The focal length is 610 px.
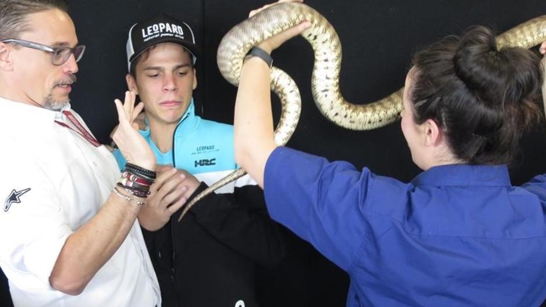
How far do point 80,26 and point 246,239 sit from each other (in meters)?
1.05

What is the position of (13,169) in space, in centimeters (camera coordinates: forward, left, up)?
(138, 58, -4)

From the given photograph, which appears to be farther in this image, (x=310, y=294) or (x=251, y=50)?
(x=310, y=294)

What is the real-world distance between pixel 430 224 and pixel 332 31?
2.45ft

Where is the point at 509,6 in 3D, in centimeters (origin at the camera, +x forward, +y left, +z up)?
(235, -91, 57)

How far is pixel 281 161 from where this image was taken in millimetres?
1268

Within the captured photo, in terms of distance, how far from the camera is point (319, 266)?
8.22 ft

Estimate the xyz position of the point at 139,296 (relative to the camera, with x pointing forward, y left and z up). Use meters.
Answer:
(1.56, 0.34, -0.36)

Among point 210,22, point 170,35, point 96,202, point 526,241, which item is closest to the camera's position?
point 526,241

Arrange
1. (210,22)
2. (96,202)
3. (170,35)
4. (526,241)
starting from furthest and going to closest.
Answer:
(210,22) → (170,35) → (96,202) → (526,241)

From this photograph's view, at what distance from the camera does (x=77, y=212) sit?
1480 millimetres

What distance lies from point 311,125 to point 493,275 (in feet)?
4.21

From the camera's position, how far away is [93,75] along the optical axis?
230 centimetres

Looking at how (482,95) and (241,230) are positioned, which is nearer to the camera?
(482,95)

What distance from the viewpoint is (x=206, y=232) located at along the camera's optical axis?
181 centimetres

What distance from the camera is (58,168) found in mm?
1463

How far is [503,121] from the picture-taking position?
1240 millimetres

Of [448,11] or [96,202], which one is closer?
[96,202]

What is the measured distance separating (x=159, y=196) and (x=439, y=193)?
0.80 metres

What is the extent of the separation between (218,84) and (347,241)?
1.28m

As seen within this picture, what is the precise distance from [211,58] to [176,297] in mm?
978

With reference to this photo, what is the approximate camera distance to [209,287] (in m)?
1.81

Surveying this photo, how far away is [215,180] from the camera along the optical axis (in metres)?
2.02
